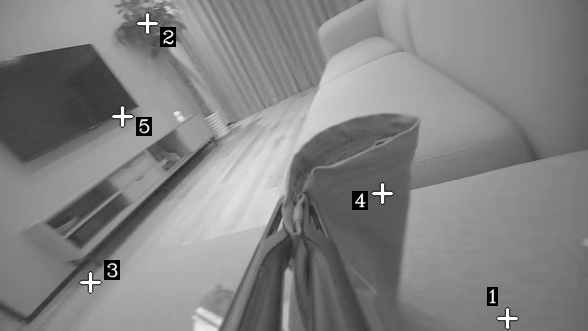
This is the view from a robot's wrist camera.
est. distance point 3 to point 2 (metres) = 2.6
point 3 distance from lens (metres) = 1.5
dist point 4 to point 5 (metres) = 2.9
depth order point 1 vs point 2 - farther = point 2
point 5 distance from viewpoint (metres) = 2.3
